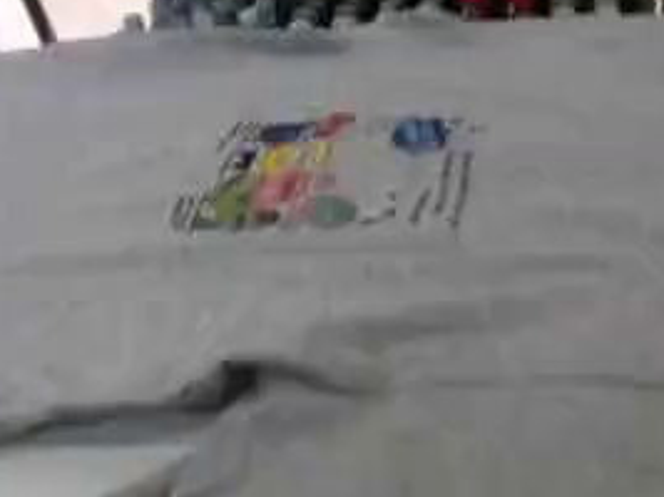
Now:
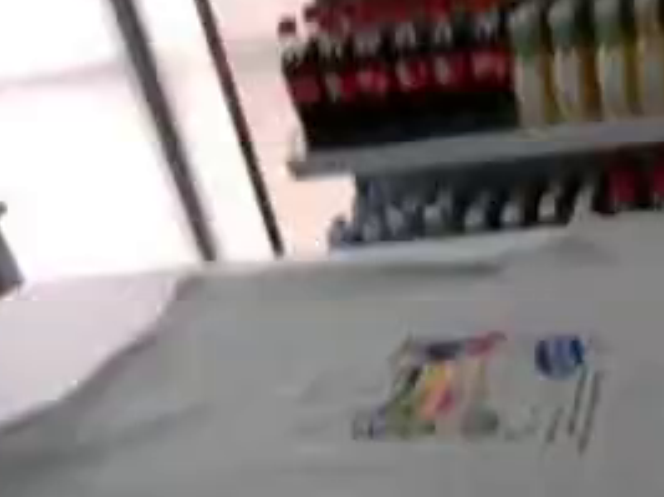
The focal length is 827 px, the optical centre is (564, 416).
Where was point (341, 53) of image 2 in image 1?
out of view
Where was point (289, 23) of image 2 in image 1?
out of view
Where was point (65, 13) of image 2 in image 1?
out of view
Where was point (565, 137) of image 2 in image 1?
out of view
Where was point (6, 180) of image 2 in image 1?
out of view
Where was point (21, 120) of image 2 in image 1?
out of view
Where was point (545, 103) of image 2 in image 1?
out of view
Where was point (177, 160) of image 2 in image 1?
out of view
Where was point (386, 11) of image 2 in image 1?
out of view
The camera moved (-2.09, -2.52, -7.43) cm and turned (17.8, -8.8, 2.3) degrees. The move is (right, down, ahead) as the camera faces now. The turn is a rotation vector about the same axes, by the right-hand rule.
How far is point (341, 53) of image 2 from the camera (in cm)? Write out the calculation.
In image 1: out of view, so can't triangulate
Estimated depth: about 141.8 cm
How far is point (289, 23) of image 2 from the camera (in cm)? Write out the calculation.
In image 1: out of view, so can't triangulate
Estimated depth: about 144.4 cm
